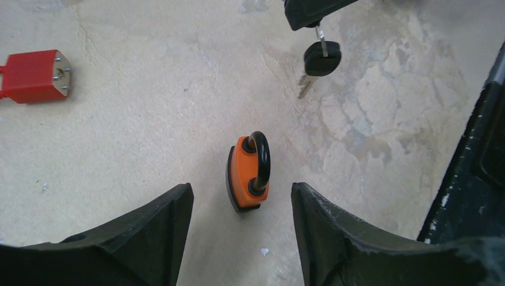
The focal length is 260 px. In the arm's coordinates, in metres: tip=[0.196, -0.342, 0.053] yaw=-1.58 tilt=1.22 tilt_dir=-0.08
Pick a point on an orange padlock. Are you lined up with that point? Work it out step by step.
Orange padlock: at (248, 168)
Spot straight below the gripper: (242, 189)
Error right in the picture ≈ 0.003 m
Error up in the picture ≈ 0.012 m
Picture right, in the arm's axes = (cos(yaw), sin(yaw)) = (cos(-1.58), sin(-1.58)) = (-0.009, -1.000)
Picture up, in the arm's axes = (-sin(yaw), cos(yaw)) = (1.000, -0.009)
Move = error right × picture right + error up × picture up = 0.003 × (-0.009, -1.000) + 0.012 × (1.000, -0.009) = (0.012, -0.003) m
Target = tip + move = (0.196, -0.342) + (0.012, -0.003) = (0.208, -0.345) m
Length of the move = √(0.012² + (-0.003)²) = 0.012 m
Lined up (within 0.02 m)? 0.012 < 0.02, so yes
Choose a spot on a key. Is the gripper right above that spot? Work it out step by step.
Key: at (320, 65)
Spot straight below the gripper: (242, 189)
Error right in the picture ≈ 0.042 m
Error up in the picture ≈ 0.072 m
Picture right, in the arm's axes = (cos(yaw), sin(yaw)) = (cos(-1.58), sin(-1.58)) = (-0.009, -1.000)
Picture up, in the arm's axes = (-sin(yaw), cos(yaw)) = (1.000, -0.009)
Move = error right × picture right + error up × picture up = 0.042 × (-0.009, -1.000) + 0.072 × (1.000, -0.009) = (0.072, -0.043) m
Target = tip + move = (0.196, -0.342) + (0.072, -0.043) = (0.268, -0.385) m
Length of the move = √(0.072² + (-0.043)²) = 0.084 m
Lined up (within 0.02 m)? 0.084 ≥ 0.02, so no
